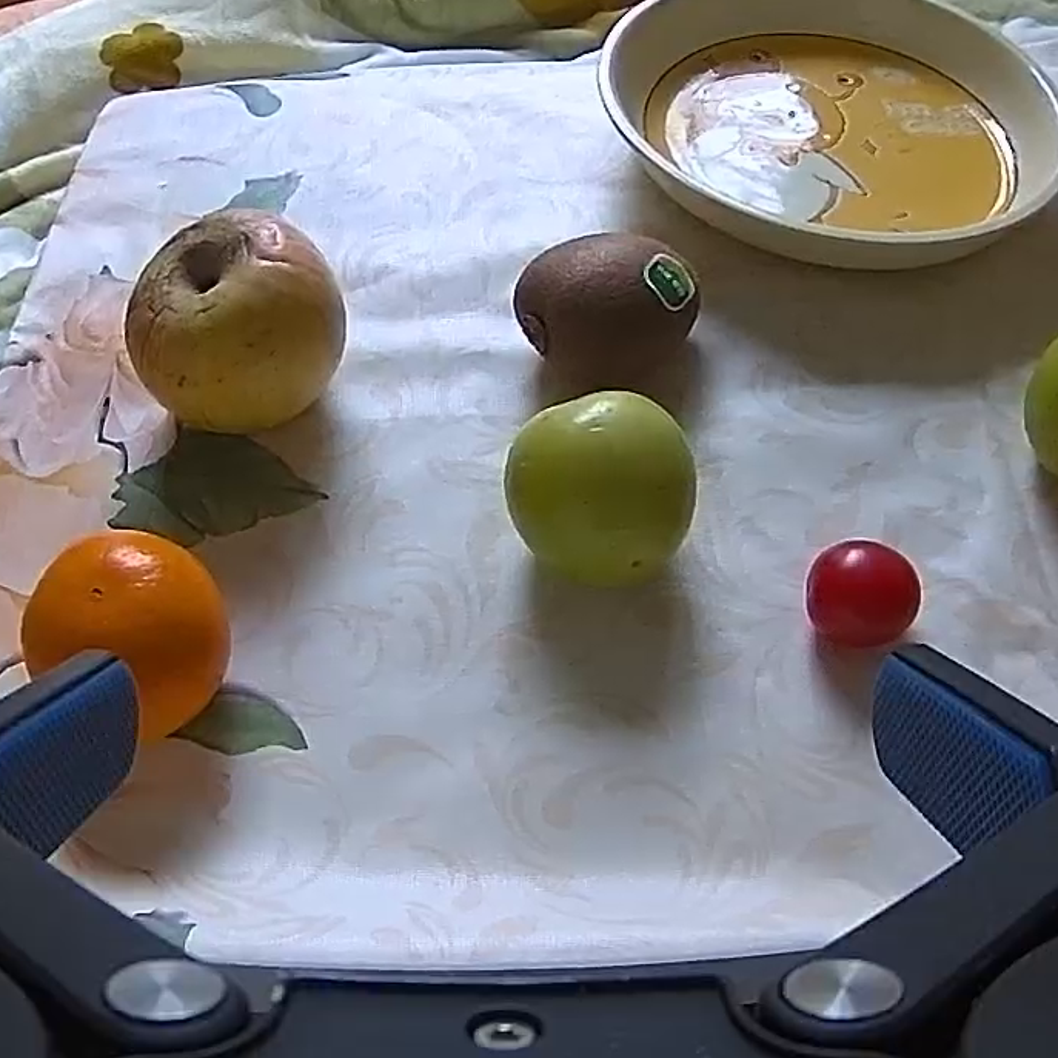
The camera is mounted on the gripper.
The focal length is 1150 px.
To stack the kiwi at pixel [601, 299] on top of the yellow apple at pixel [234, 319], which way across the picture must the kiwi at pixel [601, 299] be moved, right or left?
left
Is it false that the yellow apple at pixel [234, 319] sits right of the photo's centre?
yes
